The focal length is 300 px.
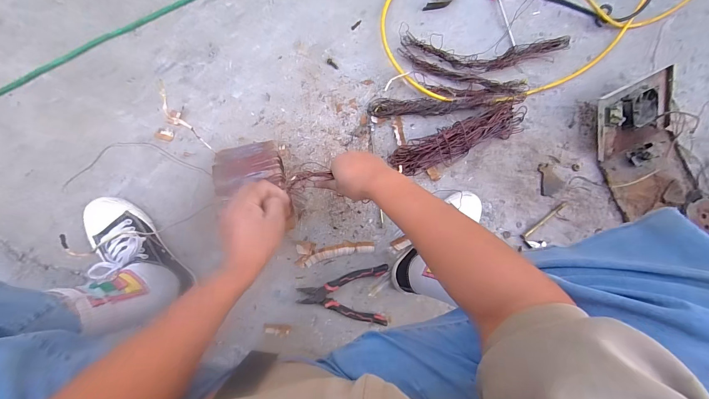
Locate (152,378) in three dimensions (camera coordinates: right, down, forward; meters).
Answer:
(-0.181, 0.161, 0.271)

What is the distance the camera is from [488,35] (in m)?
0.685

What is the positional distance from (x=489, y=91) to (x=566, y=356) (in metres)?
0.603

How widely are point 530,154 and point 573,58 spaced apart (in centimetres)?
25.9

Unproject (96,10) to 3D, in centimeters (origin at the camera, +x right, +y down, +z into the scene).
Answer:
(-48.7, -35.7, 57.1)

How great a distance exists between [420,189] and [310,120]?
349 mm

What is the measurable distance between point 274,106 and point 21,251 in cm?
52.4

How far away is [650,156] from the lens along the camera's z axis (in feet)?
2.235

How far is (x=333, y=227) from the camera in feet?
2.073

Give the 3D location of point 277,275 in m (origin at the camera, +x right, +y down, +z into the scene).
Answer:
(-0.156, 0.154, 0.610)

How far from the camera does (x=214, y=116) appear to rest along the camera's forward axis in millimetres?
607

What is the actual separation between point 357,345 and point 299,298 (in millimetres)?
232

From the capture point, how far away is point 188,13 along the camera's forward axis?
23.69 inches

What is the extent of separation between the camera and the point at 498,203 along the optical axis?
26.97 inches

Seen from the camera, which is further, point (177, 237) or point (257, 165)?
point (177, 237)

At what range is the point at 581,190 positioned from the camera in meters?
0.713

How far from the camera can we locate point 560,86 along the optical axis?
2.341 feet

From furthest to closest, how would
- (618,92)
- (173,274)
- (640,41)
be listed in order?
(640,41)
(618,92)
(173,274)

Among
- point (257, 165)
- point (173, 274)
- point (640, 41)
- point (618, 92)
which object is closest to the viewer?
point (257, 165)

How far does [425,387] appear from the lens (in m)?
0.302

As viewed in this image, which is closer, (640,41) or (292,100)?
(292,100)

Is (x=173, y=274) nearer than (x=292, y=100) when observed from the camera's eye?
Yes

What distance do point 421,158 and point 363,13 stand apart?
339 mm
